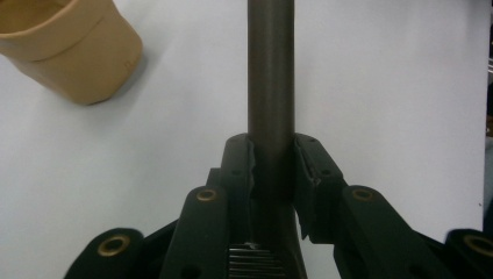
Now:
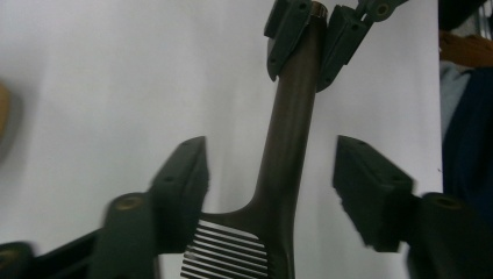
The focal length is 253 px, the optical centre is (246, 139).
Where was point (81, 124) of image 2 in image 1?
[182, 86]
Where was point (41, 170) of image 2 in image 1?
[144, 109]
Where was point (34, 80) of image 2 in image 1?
[159, 50]
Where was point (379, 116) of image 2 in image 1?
[424, 144]
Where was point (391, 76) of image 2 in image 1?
[439, 115]
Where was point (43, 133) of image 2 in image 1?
[154, 85]
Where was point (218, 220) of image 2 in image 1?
moved
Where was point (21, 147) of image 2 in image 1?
[136, 90]
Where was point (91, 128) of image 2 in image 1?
[188, 90]
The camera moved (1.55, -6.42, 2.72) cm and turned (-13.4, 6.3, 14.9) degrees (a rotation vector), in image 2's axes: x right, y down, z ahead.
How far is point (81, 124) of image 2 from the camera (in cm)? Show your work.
Match in image 1: (182, 86)
Lens distortion: small
With the camera's turn undone = (182, 86) rotated by (13.4, -6.3, -14.9) degrees = (124, 42)
Shift in y = 42 - 124 = -82 px
Pixels from centre = 42 - 139 = -97 px
Depth = (focal length × move down - pixels from centre × move ahead) / shift = (253 × (-6.42) - (-97) × 2.72) / (-82) = (-1624.26 - (-263.84)) / (-82) = -1360.42 / (-82) = 16.6 cm
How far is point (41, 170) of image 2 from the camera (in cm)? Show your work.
Match in image 1: (144, 109)
Lens distortion: small
With the camera's turn undone = (144, 109) rotated by (13.4, -6.3, -14.9) degrees = (92, 78)
Shift in y = 78 - 170 = -92 px
Pixels from centre = 78 - 139 = -61 px
Depth = (focal length × move down - pixels from centre × move ahead) / shift = (253 × (-6.42) - (-61) × 2.72) / (-92) = (-1624.26 - (-165.92)) / (-92) = -1458.34 / (-92) = 15.9 cm
